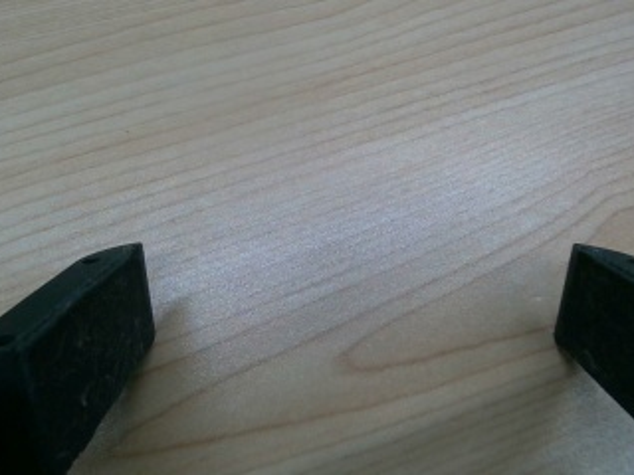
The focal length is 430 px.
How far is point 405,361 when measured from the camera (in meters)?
0.097

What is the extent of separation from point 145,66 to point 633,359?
0.145m

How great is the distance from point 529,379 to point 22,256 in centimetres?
12.5

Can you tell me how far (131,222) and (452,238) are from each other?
0.083 meters

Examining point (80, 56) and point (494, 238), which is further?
point (80, 56)

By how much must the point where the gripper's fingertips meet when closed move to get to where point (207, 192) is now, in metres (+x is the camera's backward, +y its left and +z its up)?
(-0.002, 0.038, 0.020)

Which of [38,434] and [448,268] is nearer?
[38,434]

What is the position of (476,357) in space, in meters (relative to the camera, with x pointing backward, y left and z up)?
(-0.098, -0.036, -0.027)

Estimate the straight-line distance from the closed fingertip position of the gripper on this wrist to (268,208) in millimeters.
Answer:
26

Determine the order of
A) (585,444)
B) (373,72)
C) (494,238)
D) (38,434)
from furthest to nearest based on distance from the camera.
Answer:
(373,72), (494,238), (585,444), (38,434)

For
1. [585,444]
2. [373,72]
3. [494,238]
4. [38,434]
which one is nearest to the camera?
[38,434]

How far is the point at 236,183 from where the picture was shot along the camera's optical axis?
4.62 inches

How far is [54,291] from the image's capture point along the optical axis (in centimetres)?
6.8

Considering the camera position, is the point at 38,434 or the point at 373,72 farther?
the point at 373,72

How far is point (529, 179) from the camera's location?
11.9 cm

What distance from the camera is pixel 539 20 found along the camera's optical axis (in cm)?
14.7

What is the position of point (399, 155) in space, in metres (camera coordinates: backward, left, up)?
(-0.122, -0.023, 0.023)

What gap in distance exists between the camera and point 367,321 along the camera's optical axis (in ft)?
0.332

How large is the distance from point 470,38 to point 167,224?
114mm

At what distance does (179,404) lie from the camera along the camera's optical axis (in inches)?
3.65

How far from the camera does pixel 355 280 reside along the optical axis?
106 mm

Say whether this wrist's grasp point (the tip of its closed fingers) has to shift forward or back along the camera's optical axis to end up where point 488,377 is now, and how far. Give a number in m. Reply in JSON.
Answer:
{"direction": "back", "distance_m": 0.018}

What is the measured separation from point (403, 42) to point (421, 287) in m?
0.085

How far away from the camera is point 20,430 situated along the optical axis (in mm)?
57

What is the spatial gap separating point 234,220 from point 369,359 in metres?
0.049

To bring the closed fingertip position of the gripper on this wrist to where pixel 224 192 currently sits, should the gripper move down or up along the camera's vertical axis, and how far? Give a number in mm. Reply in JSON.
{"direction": "up", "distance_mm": 20}

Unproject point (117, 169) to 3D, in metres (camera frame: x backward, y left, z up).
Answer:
(-0.119, 0.055, 0.019)
